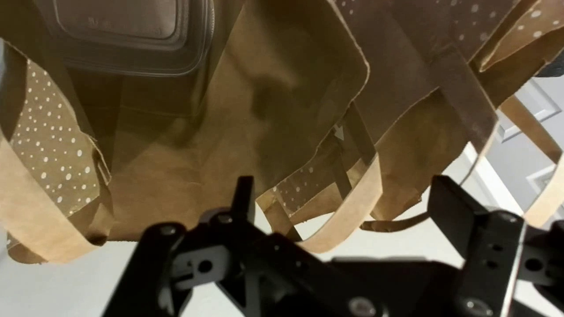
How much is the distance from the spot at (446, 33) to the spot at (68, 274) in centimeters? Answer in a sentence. Measured point to point, the spot at (446, 33) and the spot at (68, 274) are 66.8 centimeters apart.
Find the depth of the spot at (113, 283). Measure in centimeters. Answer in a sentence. The distance from the camera to the spot at (113, 283) is 57.5 centimeters.
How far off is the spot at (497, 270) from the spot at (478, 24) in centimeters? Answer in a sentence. The Euclidean distance from the spot at (478, 24) to the spot at (497, 270) measures 17.7 centimeters.
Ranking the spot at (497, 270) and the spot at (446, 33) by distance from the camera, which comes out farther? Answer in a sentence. Between the spot at (497, 270) and the spot at (446, 33), the object deeper in the scene is the spot at (446, 33).
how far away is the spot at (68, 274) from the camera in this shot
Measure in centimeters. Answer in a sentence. The spot at (68, 274) is at a depth of 57.0 centimeters.
